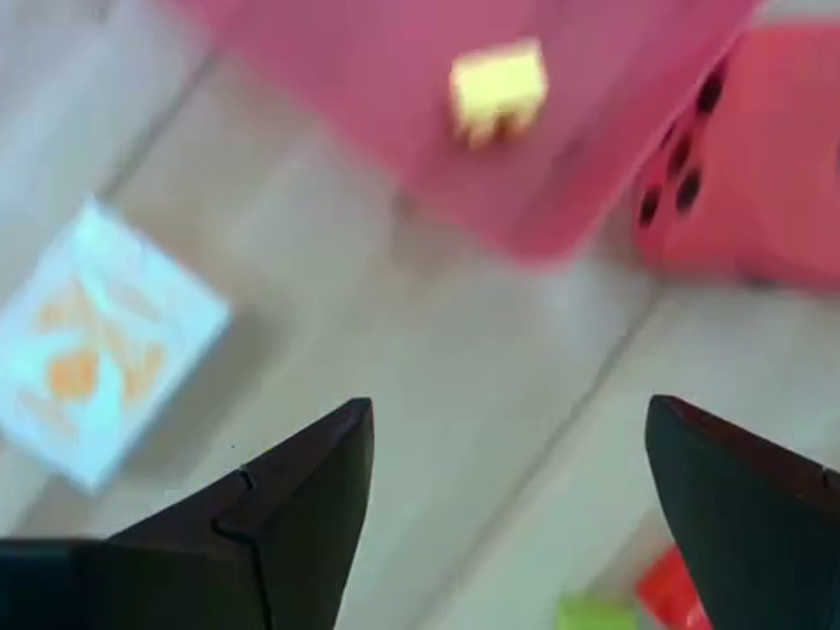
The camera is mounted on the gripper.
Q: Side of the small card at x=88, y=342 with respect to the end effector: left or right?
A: left
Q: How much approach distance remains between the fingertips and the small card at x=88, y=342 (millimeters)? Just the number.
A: 103
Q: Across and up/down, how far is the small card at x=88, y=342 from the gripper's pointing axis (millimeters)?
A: left 155, down 26
